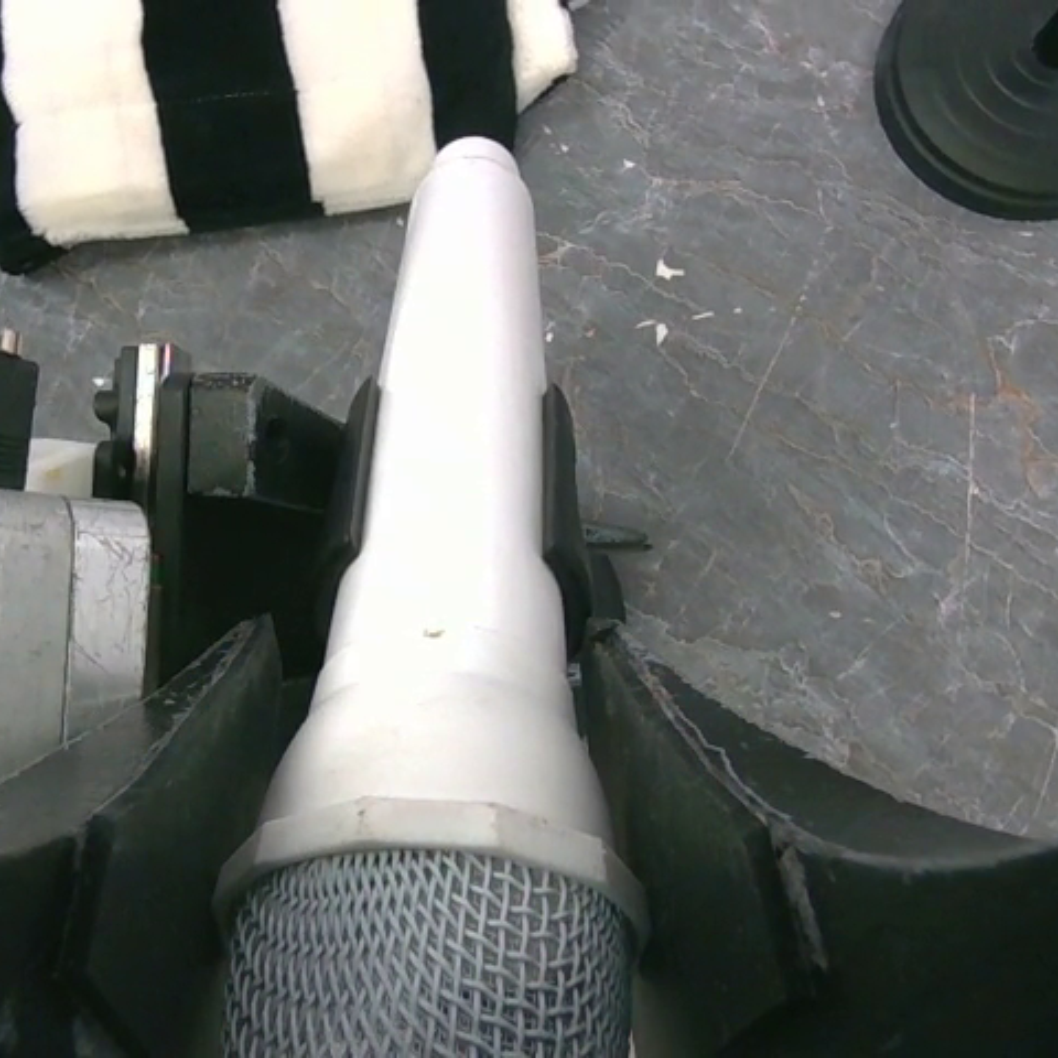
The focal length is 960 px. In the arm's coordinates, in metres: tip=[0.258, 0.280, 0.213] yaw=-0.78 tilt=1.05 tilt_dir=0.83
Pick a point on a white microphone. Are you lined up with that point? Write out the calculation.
White microphone: pixel (430, 893)
Spot straight below the gripper: (432, 639)
Gap right in the image ≈ 0.005 m
Gap up in the image ≈ -0.026 m
Image right, in the arm's axes = (cos(yaw), sin(yaw)) = (cos(-0.78), sin(-0.78)) = (0.711, -0.703)
Image up, in the arm's axes = (-sin(yaw), cos(yaw)) = (0.703, 0.711)
Move = gap right × image right + gap up × image up = 0.005 × (0.711, -0.703) + (-0.026) × (0.703, 0.711) = (-0.015, -0.022) m
Target = tip + move = (0.258, 0.280) + (-0.015, -0.022) = (0.243, 0.258) m
Length of the move = √((-0.015)² + (-0.022)²) = 0.027 m
Lined up (within 0.02 m)? 0.027 ≥ 0.02, so no
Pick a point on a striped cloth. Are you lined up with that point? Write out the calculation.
Striped cloth: pixel (170, 115)
Spot straight below the gripper: (432, 639)
Gap right in the image ≈ -0.114 m
Gap up in the image ≈ 0.206 m
Image right, in the arm's axes = (cos(yaw), sin(yaw)) = (cos(-0.78), sin(-0.78)) = (0.711, -0.703)
Image up, in the arm's axes = (-sin(yaw), cos(yaw)) = (0.703, 0.711)
Move = gap right × image right + gap up × image up = -0.114 × (0.711, -0.703) + 0.206 × (0.703, 0.711) = (0.064, 0.227) m
Target = tip + move = (0.258, 0.280) + (0.064, 0.227) = (0.322, 0.507) m
Length of the move = √(0.064² + 0.227²) = 0.236 m
Lined up (within 0.02 m)? 0.236 ≥ 0.02, so no
